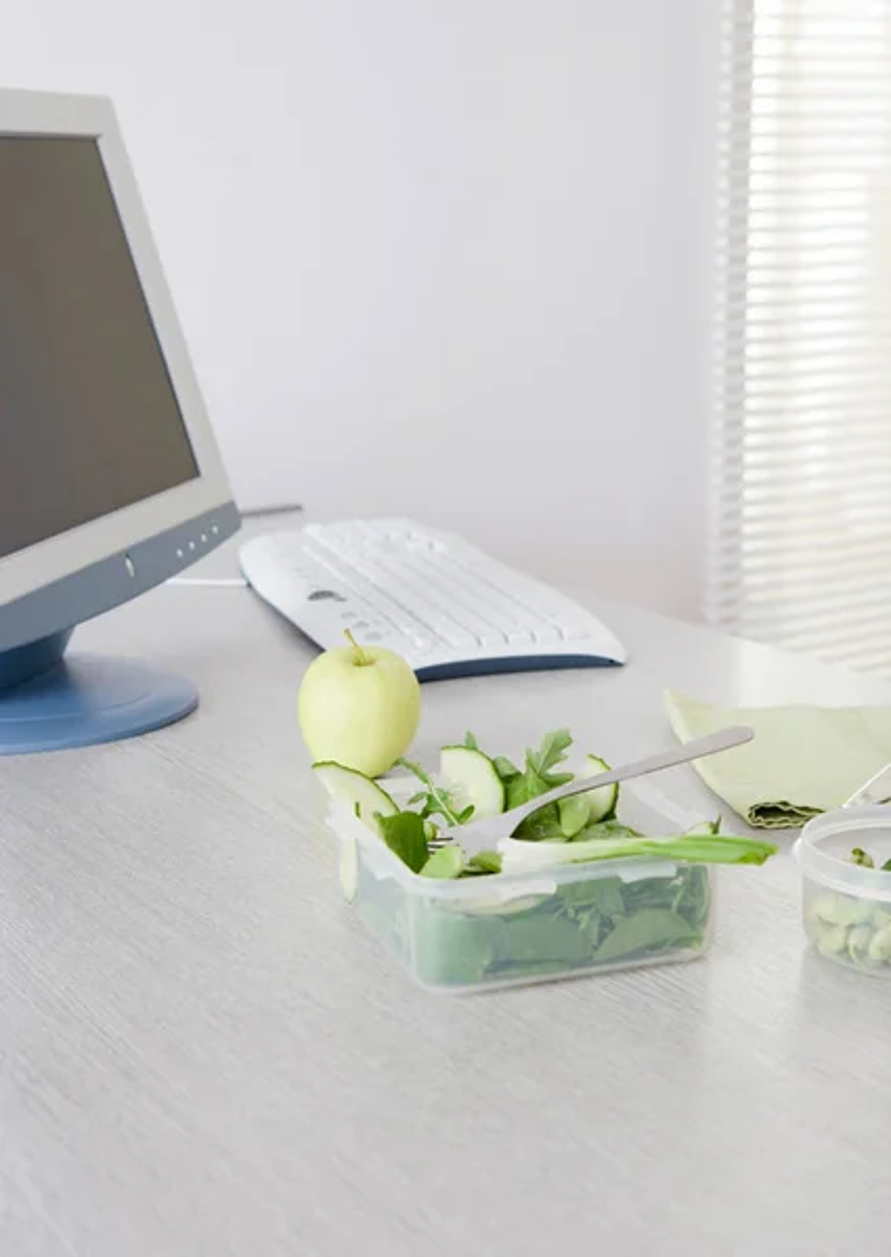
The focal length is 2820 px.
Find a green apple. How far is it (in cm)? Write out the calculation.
Pixel: (359, 707)
Endpoints: (349, 635), (367, 776)
Size in pixels = sqrt((367 - 349)**2 + (776 - 635)**2) = 142 px
True size ~ 8.4 cm
Depth = focal length * true size / size in pixels = 2820 * 8.4 / 142 = 166.8 cm
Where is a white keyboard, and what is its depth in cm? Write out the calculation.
Pixel: (424, 600)
Endpoints: (240, 554), (625, 654)
Size in pixels = sqrt((625 - 240)**2 + (654 - 554)**2) = 398 px
True size ~ 29.4 cm
Depth = focal length * true size / size in pixels = 2820 * 29.4 / 398 = 208.3 cm
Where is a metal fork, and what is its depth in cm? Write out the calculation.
Pixel: (581, 784)
Endpoints: (435, 843), (749, 730)
Size in pixels = sqrt((749 - 435)**2 + (843 - 730)**2) = 334 px
True size ~ 16.9 cm
Depth = focal length * true size / size in pixels = 2820 * 16.9 / 334 = 142.7 cm
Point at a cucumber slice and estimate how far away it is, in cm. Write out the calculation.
Pixel: (357, 792)
Endpoints: (313, 765), (393, 816)
Size in pixels = sqrt((393 - 313)**2 + (816 - 765)**2) = 95 px
True size ~ 4.9 cm
Depth = focal length * true size / size in pixels = 2820 * 4.9 / 95 = 145.5 cm
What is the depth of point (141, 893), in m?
1.506
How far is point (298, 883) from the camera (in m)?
1.514
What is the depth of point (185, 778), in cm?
169.9
